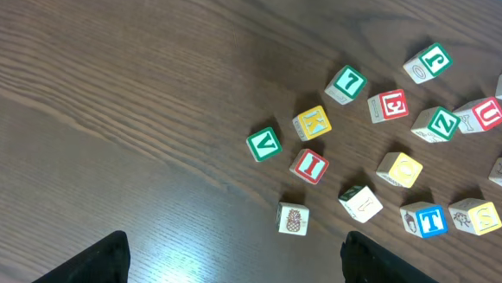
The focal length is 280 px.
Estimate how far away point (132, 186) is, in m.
0.341
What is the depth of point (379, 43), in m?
0.347
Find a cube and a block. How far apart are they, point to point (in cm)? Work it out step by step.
Cube: pixel (430, 62), depth ~ 31.6 cm
Block: pixel (476, 220), depth ~ 30.7 cm
Gap across the image ~ 18.2 cm
Depth gap = 31.6 - 30.7 = 0.9 cm
Total distance = sqrt(gap across the image**2 + depth gap**2) = sqrt(18.2**2 + 0.9**2) = 18.2 cm
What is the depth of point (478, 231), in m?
0.307
